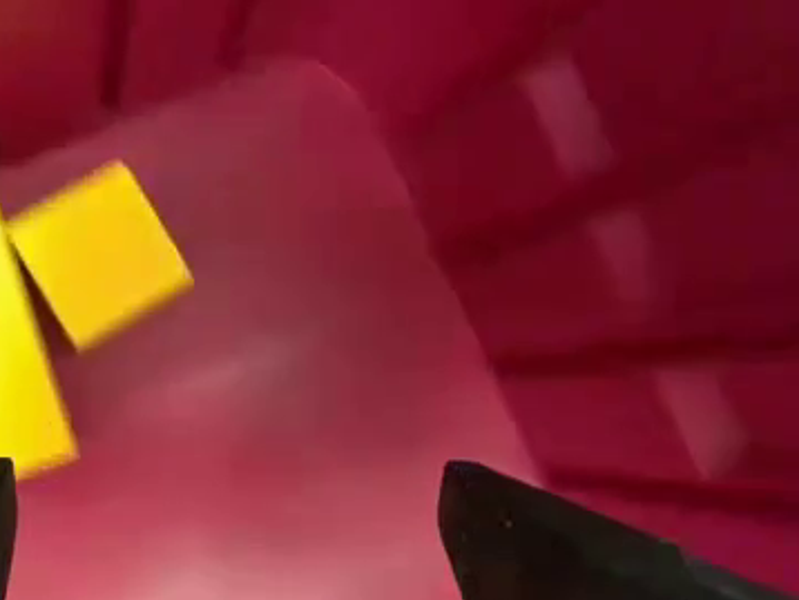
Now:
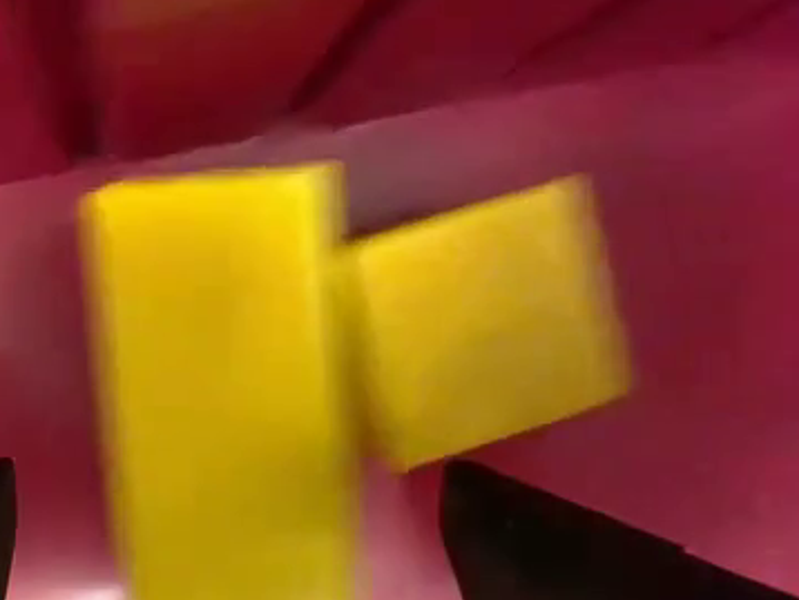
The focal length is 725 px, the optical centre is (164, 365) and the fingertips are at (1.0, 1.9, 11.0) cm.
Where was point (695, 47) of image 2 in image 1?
[216, 62]
